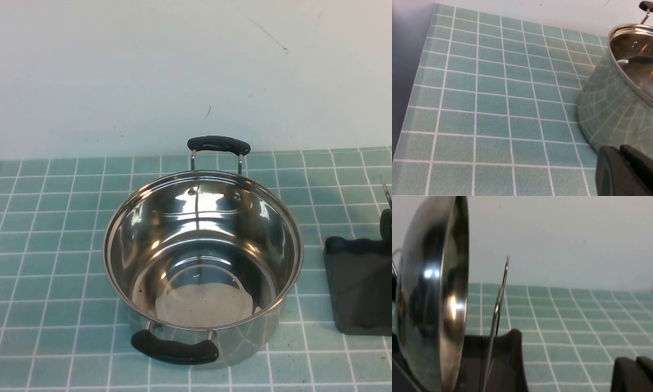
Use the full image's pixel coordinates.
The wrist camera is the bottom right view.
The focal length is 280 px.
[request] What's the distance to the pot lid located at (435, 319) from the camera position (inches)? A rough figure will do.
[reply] I'd estimate 8 in.
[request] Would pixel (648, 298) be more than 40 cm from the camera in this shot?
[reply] yes
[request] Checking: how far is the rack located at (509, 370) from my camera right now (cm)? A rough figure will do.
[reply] I'd say 39 cm.
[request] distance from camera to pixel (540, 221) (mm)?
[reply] Roughly 554 mm from the viewpoint.
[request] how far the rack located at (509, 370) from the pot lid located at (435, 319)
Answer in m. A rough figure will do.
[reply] 0.22 m or so.
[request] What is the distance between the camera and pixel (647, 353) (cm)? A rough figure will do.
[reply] I'd estimate 48 cm.
